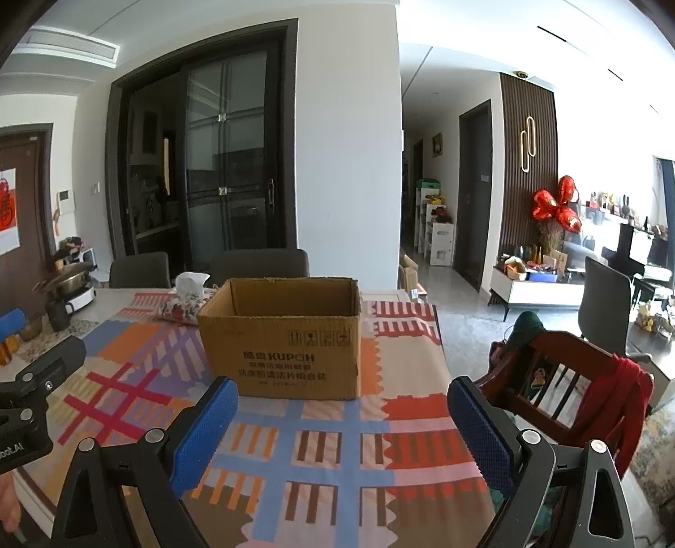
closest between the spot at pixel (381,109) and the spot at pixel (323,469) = The spot at pixel (323,469)
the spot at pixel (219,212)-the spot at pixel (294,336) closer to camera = The spot at pixel (294,336)
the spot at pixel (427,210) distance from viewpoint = 3.81 m
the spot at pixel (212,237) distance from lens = 1.73 m
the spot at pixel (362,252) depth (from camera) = 1.60 m
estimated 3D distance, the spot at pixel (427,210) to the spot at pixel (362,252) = 2.63 m
